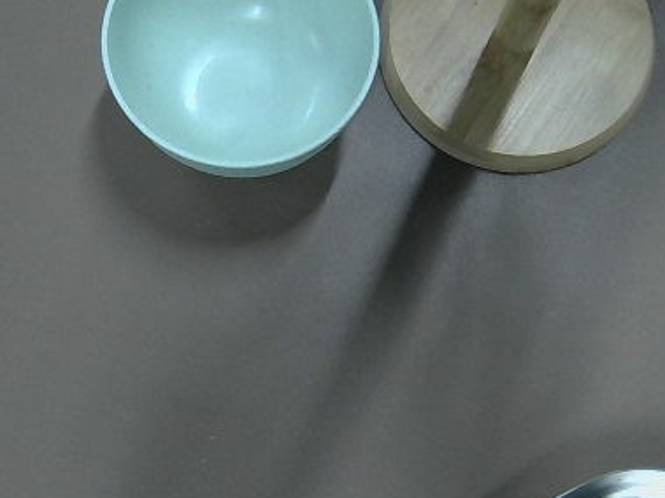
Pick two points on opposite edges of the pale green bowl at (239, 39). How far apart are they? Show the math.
Physical size ~ 13.3 cm
Opposite edges: (102, 56), (378, 56)
Apparent size = 378 - 102 = 276 px
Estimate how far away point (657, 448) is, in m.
0.414
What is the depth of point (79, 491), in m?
0.409
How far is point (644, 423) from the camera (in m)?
0.416
